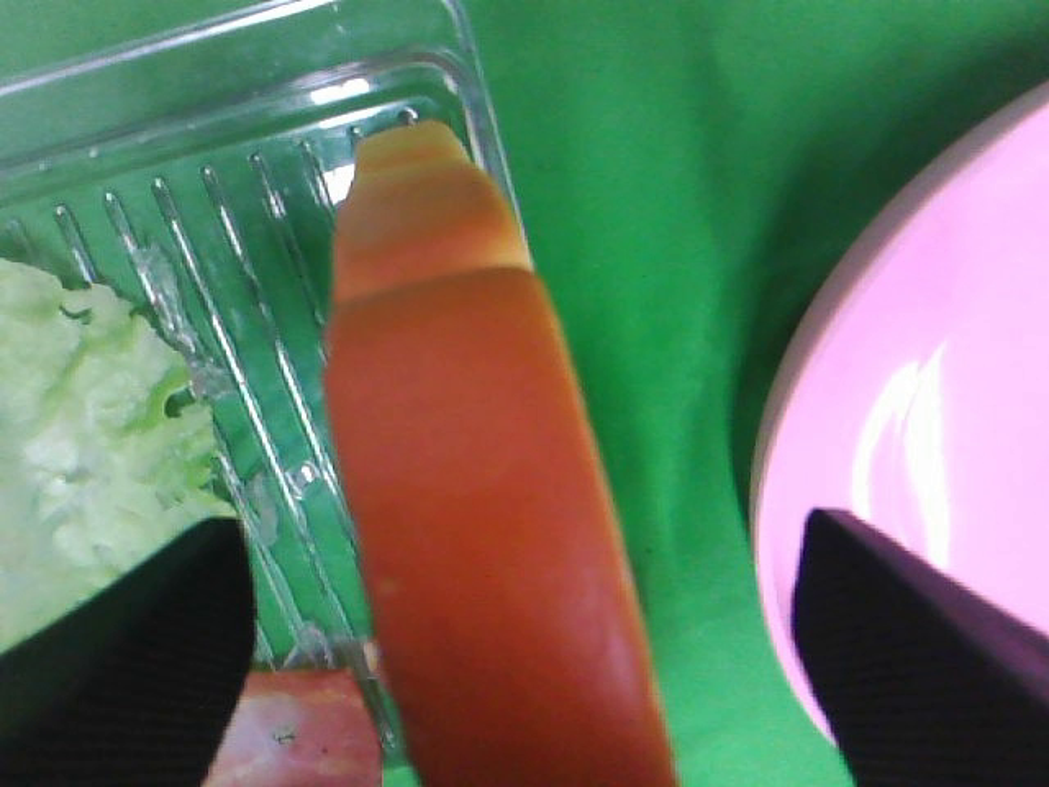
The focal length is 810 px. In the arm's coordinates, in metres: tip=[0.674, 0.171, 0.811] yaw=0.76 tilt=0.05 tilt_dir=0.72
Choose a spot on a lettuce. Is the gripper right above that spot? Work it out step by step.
Lettuce: pixel (107, 446)
Spot straight below the gripper: (501, 371)
Error right in the image ≈ -0.092 m
Error up in the image ≈ -0.017 m
Image right, in the arm's axes = (cos(yaw), sin(yaw)) = (cos(0.76), sin(0.76)) = (0.725, 0.689)
Image up, in the arm's axes = (-sin(yaw), cos(yaw)) = (-0.689, 0.725)
Move = error right · image right + error up · image up = -0.092 · (0.725, 0.689) + (-0.017) · (-0.689, 0.725) = (-0.055, -0.076) m
Target = tip + move = (0.674, 0.171) + (-0.055, -0.076) = (0.619, 0.095) m
Distance to move = √((-0.055)² + (-0.076)²) = 0.094 m
Lined up (within 0.02 m)? 0.094 ≥ 0.02, so no
